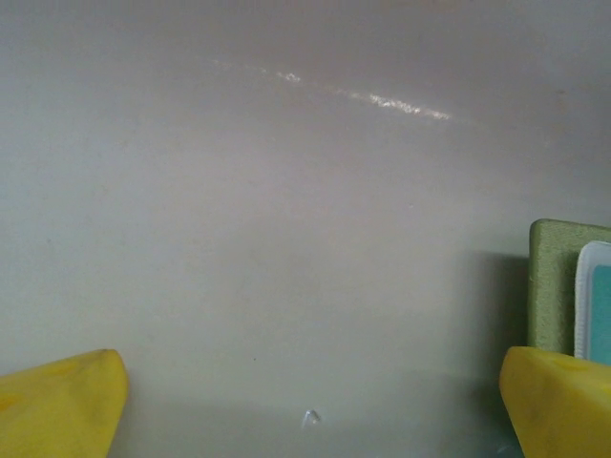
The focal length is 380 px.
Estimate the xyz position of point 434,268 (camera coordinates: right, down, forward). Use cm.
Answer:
(3.9, 1.2, 11.3)

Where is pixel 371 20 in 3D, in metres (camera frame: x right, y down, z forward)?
(0.021, -0.066, 0.118)

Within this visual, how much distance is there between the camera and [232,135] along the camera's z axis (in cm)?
11.1

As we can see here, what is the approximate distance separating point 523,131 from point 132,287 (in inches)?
5.08

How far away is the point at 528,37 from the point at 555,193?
0.052m

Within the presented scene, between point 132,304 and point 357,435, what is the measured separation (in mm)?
74

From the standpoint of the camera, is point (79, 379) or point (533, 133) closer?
point (79, 379)

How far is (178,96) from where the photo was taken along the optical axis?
0.362 feet

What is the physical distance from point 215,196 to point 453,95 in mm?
81

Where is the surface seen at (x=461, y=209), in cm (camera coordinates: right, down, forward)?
(4.8, -0.6, 11.6)

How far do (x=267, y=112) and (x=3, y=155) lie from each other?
2.97 inches

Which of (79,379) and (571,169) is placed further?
(571,169)

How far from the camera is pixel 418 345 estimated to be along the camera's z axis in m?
0.111

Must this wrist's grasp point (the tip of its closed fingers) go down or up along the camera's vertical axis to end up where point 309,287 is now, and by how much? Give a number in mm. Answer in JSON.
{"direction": "up", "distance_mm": 18}

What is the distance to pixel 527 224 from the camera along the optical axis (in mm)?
117

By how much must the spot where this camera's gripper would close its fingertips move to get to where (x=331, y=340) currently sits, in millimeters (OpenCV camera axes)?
(6, -3, 15)

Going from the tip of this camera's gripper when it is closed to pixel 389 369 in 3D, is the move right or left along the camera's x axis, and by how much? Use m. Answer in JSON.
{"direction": "right", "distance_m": 0.023}

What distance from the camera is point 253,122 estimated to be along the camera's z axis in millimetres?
112

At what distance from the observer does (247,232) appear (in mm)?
109

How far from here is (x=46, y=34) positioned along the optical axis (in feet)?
0.355

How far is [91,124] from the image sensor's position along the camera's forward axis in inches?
4.22

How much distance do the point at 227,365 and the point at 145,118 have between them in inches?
2.95

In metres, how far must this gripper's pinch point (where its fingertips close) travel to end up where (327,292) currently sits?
0.023

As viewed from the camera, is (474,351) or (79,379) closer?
(79,379)

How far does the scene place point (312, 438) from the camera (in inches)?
4.16
